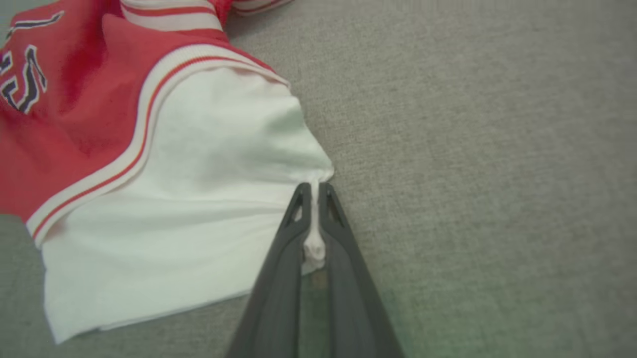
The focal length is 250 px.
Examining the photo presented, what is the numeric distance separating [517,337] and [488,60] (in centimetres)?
11.5

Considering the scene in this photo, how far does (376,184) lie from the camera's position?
0.10 metres

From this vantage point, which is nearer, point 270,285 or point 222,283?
point 270,285

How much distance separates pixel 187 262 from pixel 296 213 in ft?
0.15

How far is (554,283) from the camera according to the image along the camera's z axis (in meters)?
0.07

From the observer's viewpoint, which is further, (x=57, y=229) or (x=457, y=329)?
(x=57, y=229)

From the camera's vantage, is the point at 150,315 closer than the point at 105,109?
Yes

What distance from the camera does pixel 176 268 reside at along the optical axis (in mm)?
92

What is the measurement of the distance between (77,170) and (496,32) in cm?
21.8

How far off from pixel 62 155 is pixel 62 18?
8.1 cm

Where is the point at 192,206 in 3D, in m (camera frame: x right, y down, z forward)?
(-0.050, 0.012, 0.097)

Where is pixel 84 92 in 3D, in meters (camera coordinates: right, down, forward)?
(-0.119, -0.043, 0.120)

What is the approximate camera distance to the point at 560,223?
0.263 ft

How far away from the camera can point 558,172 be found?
87mm

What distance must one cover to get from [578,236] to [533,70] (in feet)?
0.25

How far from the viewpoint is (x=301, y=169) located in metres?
0.10

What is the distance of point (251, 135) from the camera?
0.09 m

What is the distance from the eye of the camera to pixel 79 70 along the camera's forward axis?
4.84 inches

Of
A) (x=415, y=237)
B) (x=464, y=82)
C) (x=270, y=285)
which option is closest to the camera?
(x=270, y=285)

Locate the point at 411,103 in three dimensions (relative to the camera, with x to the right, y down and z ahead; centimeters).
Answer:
(4.3, -3.3, 11.0)

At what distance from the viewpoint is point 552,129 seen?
0.09m

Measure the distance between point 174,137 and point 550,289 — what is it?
141 millimetres

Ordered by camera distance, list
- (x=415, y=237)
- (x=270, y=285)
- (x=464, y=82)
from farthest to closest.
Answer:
(x=464, y=82) > (x=415, y=237) > (x=270, y=285)
